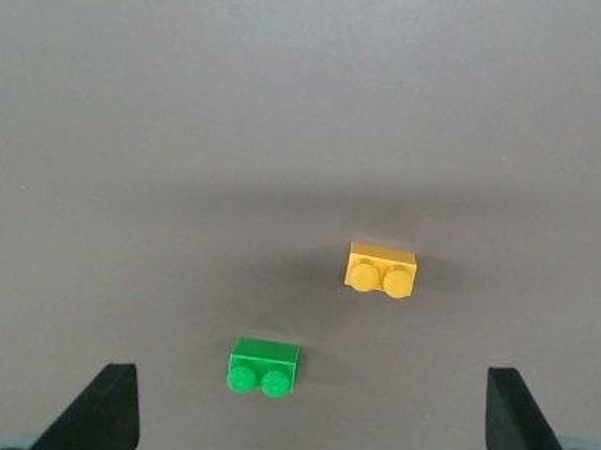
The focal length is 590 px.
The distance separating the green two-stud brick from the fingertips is 0.418 m.
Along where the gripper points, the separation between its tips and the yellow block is 0.369 m.
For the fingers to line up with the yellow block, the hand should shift 0.031 m to the right.
